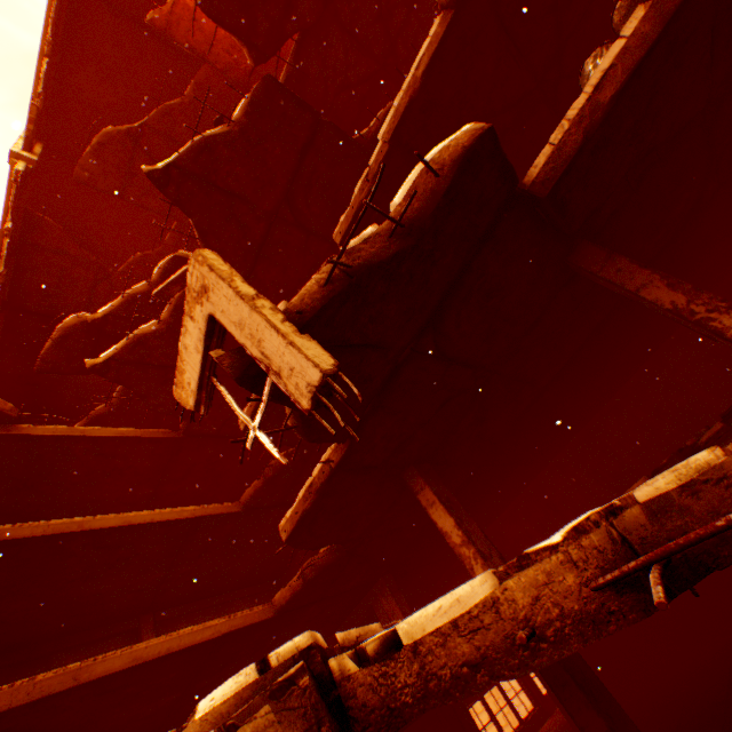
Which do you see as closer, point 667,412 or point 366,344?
point 366,344

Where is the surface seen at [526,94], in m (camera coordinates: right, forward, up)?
(3.17, 7.23, 5.36)

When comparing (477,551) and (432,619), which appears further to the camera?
(477,551)

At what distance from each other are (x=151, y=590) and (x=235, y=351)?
1156 centimetres

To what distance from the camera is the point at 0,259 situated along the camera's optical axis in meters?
11.5

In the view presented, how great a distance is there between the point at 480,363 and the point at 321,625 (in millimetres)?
9707

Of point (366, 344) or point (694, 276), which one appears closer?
point (366, 344)

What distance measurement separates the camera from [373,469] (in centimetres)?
700

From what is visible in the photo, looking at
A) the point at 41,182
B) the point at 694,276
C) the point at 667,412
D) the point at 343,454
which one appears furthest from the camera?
the point at 41,182

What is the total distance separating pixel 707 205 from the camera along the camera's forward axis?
23.5ft

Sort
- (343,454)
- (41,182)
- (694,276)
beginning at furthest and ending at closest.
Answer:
1. (41,182)
2. (694,276)
3. (343,454)

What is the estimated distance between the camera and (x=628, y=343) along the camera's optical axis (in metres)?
9.64

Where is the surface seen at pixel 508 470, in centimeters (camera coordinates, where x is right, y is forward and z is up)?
(431, 1108, -317)

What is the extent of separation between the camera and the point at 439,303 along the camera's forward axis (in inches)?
200

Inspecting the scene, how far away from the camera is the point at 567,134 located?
4.13 m

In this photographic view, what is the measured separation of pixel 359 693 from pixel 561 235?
5.98 meters

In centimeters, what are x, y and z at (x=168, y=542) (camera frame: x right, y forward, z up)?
(-538, 998, -482)

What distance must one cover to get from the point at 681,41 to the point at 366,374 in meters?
5.05

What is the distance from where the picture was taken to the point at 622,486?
442 inches

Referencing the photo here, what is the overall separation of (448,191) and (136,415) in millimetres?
14484

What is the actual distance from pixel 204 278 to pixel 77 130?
50.4ft

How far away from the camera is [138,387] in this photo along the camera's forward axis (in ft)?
33.3

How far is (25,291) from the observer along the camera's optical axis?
12.6 meters
